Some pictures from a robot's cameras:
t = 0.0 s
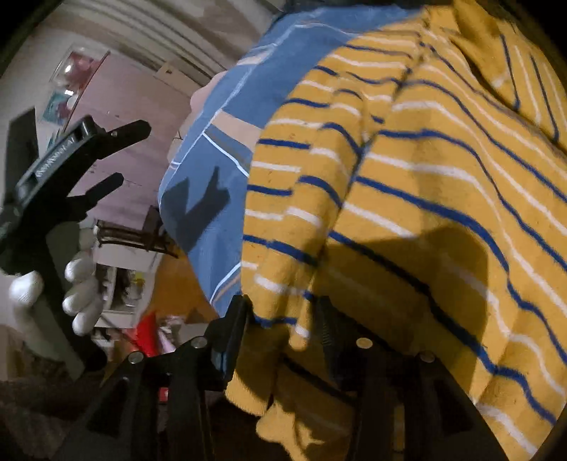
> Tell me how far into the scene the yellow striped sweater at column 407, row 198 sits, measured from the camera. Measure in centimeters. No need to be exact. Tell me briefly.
9 cm, roughly.
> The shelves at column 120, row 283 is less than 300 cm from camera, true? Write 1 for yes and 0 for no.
1
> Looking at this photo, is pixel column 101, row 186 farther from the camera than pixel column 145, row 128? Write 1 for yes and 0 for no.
1
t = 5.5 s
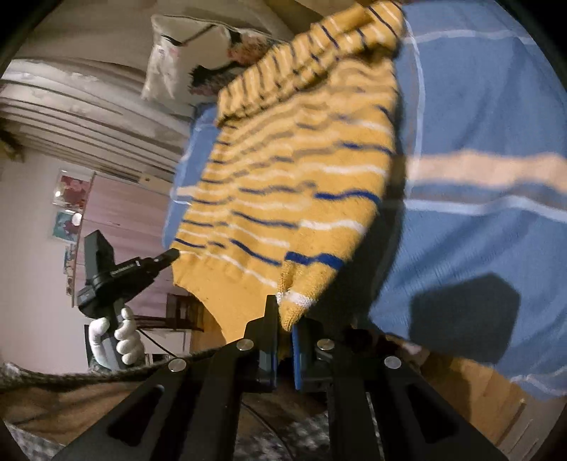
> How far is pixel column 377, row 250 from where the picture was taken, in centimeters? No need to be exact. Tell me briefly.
The depth is 15 cm.
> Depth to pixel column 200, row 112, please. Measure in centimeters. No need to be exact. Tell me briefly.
Approximately 63 cm.
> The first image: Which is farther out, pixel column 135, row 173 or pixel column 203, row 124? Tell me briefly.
Pixel column 135, row 173, it's more distant.
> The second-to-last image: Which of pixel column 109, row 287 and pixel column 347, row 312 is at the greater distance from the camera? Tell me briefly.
Pixel column 109, row 287 is the more distant one.
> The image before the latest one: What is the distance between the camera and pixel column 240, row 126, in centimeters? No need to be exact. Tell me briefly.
It's 21 cm away.
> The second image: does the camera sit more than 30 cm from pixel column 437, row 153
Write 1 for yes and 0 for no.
0
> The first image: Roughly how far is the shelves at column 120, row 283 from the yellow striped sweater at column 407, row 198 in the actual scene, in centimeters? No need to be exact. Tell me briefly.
roughly 207 cm
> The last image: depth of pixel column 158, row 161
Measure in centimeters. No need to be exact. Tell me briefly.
About 113 cm.
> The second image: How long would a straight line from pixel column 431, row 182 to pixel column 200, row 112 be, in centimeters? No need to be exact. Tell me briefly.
Looks like 76 cm.
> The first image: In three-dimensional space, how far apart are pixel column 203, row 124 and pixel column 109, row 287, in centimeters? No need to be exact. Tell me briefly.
That's roughly 181 cm.
